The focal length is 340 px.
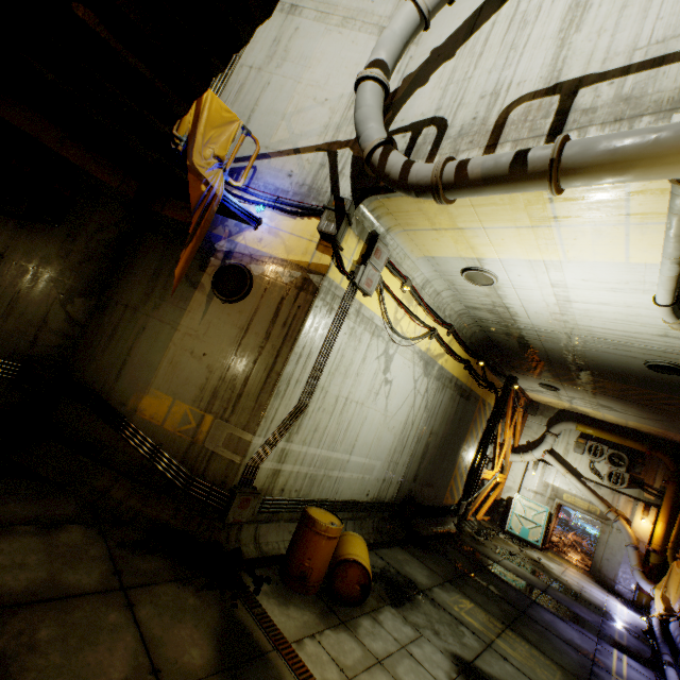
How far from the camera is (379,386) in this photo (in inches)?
341

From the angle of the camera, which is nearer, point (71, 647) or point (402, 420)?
point (71, 647)

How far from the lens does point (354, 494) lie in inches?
347

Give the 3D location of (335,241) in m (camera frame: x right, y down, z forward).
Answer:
(-0.09, -1.88, 6.51)

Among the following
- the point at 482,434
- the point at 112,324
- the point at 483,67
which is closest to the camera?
the point at 483,67

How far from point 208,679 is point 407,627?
3864 mm

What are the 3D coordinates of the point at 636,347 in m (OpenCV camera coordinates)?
(7.25, 0.19, 8.30)

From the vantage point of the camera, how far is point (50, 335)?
259 inches

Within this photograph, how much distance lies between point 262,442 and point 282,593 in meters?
2.43

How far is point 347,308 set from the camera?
7.23 m

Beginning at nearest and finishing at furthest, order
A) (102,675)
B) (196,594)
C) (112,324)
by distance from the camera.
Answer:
(102,675) < (196,594) < (112,324)

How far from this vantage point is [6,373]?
6191 millimetres

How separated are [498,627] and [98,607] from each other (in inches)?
312

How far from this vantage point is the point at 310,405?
7.06m

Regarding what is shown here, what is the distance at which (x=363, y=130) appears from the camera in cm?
577

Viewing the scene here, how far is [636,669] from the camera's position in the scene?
8.28m

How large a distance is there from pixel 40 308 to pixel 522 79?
363 inches

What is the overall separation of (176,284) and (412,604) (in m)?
7.79

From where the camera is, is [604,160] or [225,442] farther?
[225,442]

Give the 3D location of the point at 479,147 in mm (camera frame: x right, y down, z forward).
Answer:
(2178, -3007, 5301)

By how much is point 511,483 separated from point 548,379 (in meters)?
7.96

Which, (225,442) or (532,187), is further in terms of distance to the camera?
(225,442)

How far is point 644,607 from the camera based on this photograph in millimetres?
13977
